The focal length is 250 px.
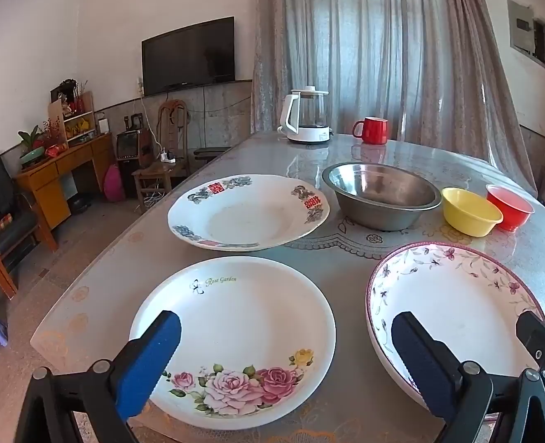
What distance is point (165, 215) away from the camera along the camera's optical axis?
36.9 centimetres

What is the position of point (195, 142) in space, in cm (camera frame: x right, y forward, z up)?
(-72.7, 223.4, 74.5)

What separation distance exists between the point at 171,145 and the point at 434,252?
239.5 centimetres

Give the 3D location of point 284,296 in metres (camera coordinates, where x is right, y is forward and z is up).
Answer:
(0.010, 0.203, -0.061)

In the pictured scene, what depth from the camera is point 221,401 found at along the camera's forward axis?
0.13 meters

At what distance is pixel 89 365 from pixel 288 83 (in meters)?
2.04

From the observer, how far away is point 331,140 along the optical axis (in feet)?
2.57

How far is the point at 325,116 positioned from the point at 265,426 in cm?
76.7

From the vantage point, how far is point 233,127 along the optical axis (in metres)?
2.10

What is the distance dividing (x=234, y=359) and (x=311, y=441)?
0.265 feet

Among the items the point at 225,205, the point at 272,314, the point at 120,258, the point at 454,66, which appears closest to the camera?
the point at 272,314

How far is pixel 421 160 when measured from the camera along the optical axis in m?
0.64

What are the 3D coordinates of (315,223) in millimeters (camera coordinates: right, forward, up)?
(45, 264, -3)

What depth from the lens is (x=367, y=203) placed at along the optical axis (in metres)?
0.27

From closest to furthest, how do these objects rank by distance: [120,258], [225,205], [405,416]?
1. [405,416]
2. [120,258]
3. [225,205]

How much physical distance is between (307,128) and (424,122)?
1.44m

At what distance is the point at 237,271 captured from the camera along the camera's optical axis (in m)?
0.22

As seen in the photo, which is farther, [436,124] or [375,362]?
[436,124]

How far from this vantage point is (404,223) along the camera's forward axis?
29.0 centimetres

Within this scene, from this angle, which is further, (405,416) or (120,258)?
(120,258)

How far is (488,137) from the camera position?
4.125 feet

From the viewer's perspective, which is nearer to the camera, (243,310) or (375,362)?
(375,362)

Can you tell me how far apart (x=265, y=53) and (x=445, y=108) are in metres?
1.42
